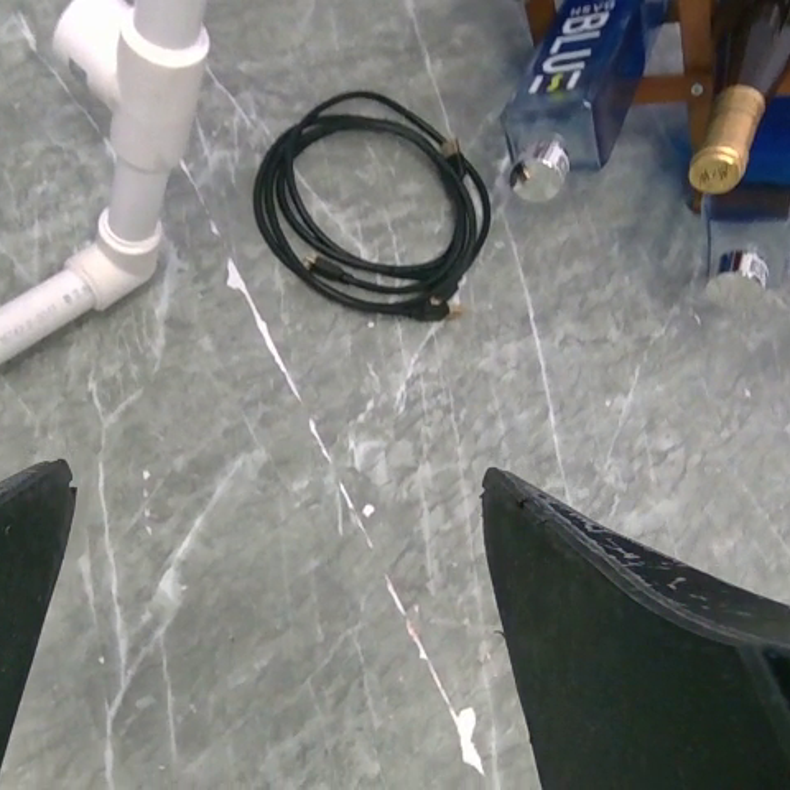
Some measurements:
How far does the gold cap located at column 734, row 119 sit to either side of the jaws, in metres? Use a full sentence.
Laterally, the gold cap located at column 734, row 119 lies away from the gripper tips by 0.255 m to the right.

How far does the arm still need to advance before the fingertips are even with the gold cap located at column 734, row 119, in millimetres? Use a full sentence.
The gold cap located at column 734, row 119 lies ahead of the gripper tips, along the gripper axis, by 309 mm.

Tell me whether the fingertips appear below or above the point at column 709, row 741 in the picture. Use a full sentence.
In the picture, the fingertips are above the point at column 709, row 741.

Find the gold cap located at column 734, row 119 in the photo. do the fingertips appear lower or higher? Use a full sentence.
In the photo, the fingertips appear lower than the gold cap located at column 734, row 119.

